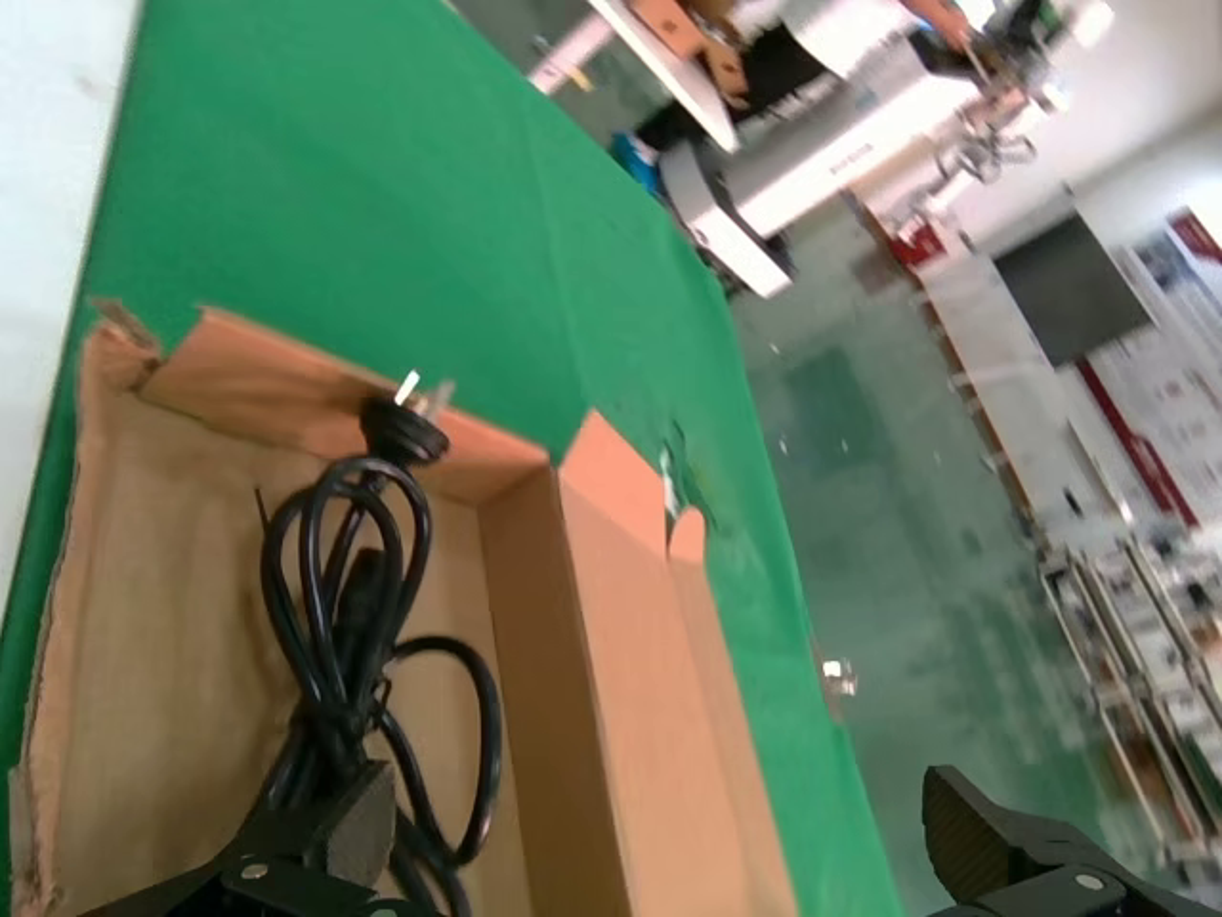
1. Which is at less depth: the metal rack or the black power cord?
black power cord
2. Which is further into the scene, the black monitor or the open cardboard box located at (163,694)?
black monitor
